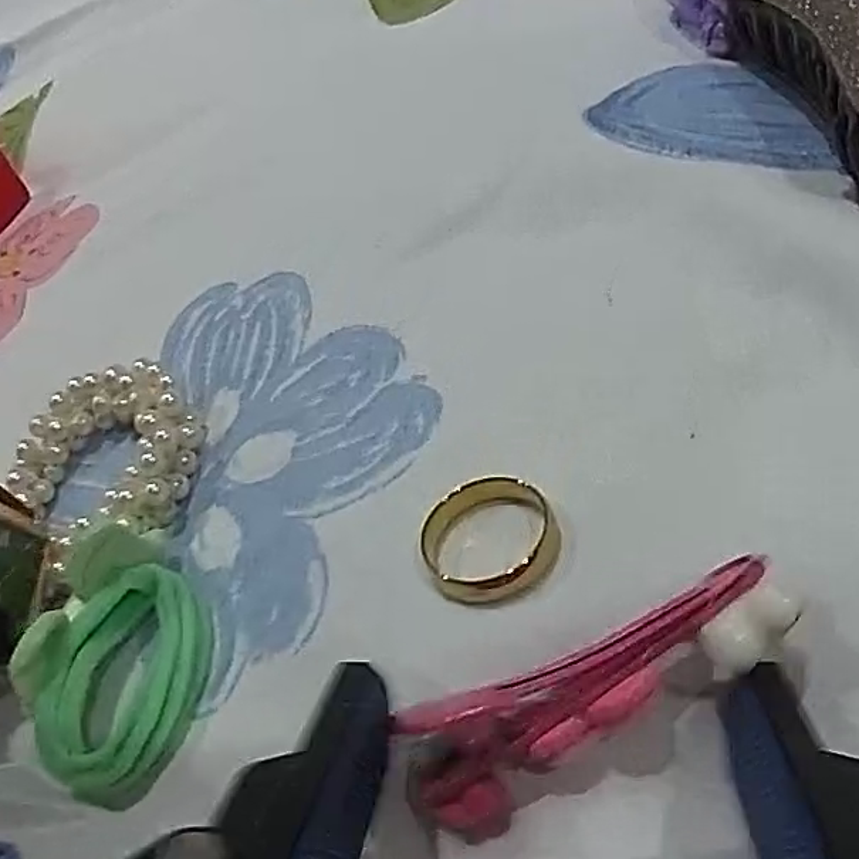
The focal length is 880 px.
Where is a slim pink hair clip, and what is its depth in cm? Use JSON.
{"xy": [521, 724], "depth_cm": 11.5}
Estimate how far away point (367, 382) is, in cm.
17.9
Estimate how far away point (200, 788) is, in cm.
12.9
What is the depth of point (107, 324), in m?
0.220
